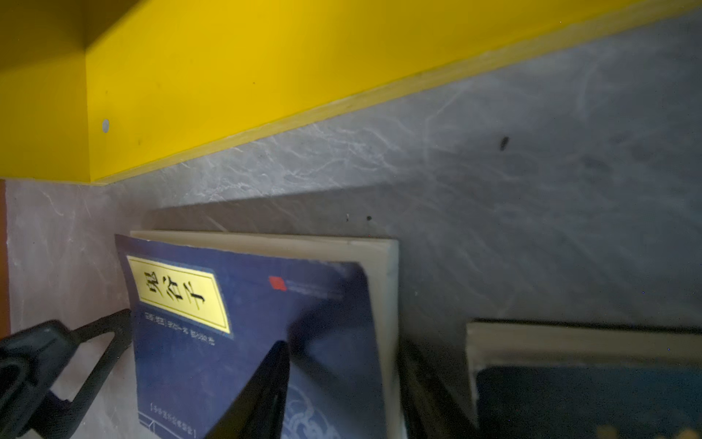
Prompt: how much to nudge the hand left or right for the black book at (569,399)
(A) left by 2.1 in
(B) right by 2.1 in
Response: B

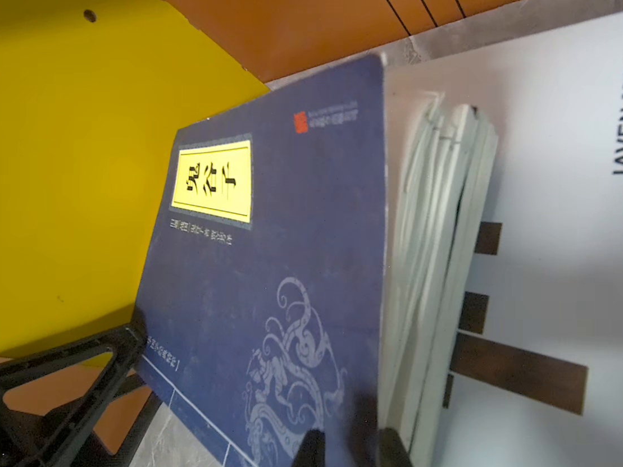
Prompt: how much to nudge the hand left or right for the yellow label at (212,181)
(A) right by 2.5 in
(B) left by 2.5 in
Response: B

